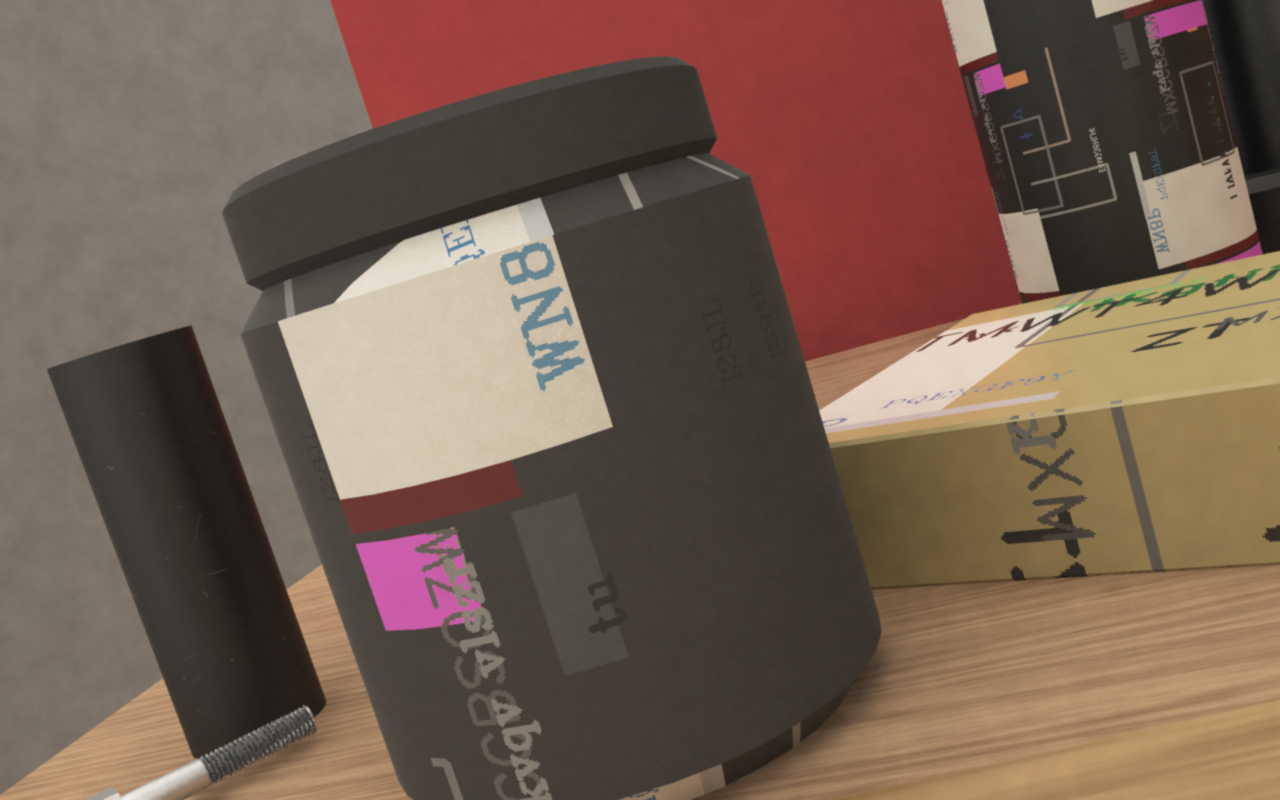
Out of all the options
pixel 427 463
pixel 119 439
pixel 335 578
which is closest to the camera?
pixel 427 463

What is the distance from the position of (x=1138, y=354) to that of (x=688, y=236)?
0.337 feet

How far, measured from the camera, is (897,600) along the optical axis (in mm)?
231

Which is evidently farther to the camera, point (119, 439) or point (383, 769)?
point (119, 439)

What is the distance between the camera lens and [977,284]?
0.55 meters

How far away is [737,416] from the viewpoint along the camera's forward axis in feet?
0.57

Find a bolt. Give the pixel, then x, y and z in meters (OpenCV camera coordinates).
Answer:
(222, 760), at (-0.079, 0.069, 0.241)

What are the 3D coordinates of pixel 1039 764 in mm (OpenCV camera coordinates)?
(50, 45, 158)

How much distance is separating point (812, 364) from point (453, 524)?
1.252 ft

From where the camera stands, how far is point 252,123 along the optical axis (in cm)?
244.1

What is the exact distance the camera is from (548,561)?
0.17 m

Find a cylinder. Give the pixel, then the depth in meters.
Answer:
(188,536), 0.254 meters

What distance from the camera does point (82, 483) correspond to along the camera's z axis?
2.28 meters

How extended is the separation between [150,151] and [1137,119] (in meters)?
2.31

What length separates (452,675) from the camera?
17.4 centimetres

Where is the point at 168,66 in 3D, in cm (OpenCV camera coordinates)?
(-88.2, -62.4, 237.0)

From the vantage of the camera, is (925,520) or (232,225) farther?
(925,520)

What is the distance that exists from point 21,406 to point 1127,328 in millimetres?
2315

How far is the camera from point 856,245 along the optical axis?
558 millimetres
